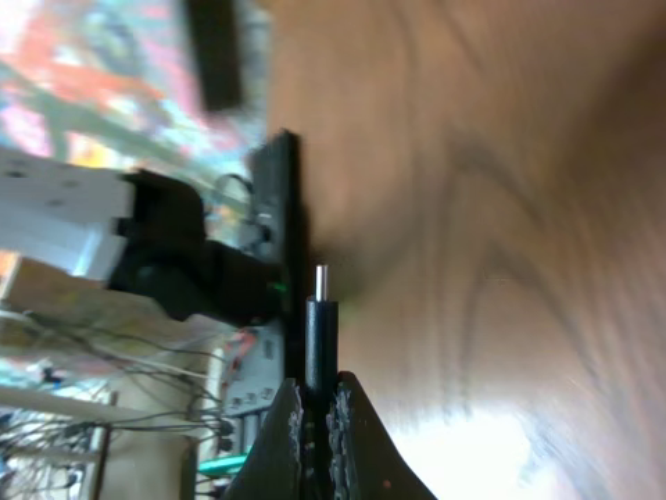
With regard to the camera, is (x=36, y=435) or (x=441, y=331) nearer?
(x=441, y=331)

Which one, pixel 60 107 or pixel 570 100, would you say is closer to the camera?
pixel 570 100

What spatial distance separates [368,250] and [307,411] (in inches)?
11.35

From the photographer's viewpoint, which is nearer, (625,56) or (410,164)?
(625,56)

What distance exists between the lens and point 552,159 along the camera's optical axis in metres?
0.296

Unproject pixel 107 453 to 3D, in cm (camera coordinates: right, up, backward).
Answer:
(-104.3, -94.1, -201.5)

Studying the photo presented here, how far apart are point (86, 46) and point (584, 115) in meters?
0.835

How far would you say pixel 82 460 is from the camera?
1.952 m

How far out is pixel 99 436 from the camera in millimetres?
2041

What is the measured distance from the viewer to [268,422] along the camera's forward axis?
0.250 ft

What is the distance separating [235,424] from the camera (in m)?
0.339

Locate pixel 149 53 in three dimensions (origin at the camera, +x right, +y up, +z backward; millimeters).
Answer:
(-340, 364, -808)

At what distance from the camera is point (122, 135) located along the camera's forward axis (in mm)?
974

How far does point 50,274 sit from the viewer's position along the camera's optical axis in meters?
1.282

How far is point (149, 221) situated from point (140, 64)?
670mm

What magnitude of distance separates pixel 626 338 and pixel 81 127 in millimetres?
1042

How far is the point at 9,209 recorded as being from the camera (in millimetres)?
246
